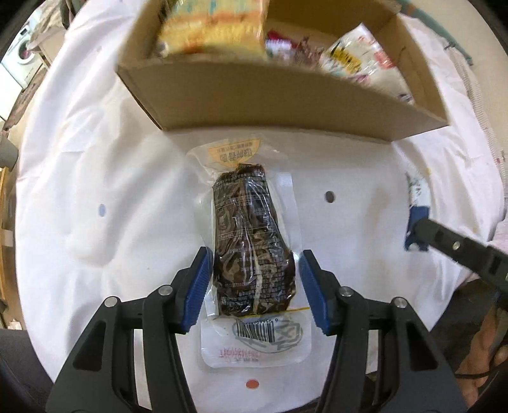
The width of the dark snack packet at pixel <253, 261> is 0.040 m.
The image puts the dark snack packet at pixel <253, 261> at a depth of 0.107 m.
